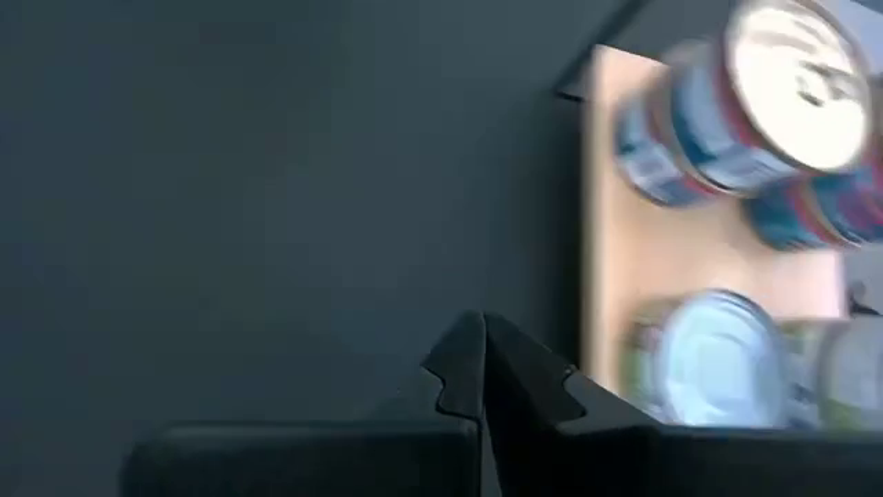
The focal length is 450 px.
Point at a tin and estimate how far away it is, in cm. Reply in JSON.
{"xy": [704, 378], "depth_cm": 22.1}
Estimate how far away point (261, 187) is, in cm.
24.1
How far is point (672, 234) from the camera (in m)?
0.266
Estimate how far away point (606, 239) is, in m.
0.252
